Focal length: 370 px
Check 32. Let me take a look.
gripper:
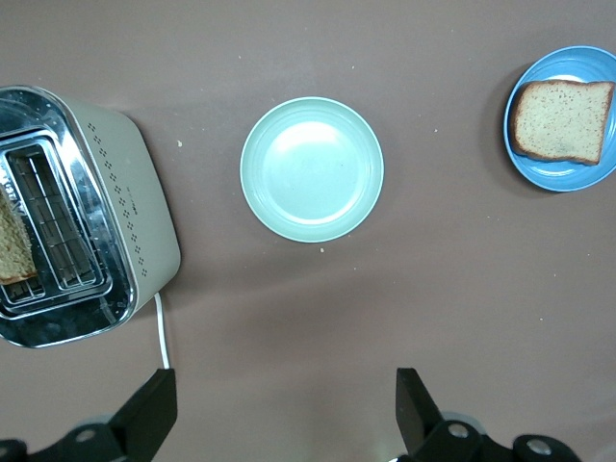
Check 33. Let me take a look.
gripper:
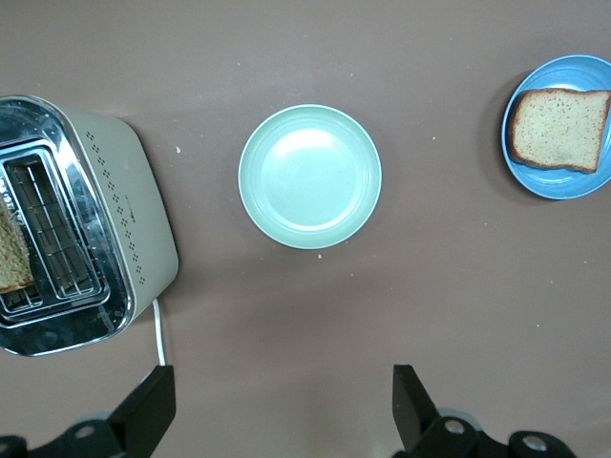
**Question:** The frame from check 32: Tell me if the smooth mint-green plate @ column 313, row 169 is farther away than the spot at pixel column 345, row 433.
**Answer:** No

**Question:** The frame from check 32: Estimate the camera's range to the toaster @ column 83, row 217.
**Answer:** Roughly 0.354 m.

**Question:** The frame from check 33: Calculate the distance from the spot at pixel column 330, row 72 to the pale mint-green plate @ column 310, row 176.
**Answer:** Estimated: 0.147 m.

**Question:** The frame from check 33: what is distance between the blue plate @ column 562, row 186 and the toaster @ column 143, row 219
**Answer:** I get 0.583 m.

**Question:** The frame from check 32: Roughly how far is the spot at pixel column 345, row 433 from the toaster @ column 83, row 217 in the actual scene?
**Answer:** Around 0.520 m.

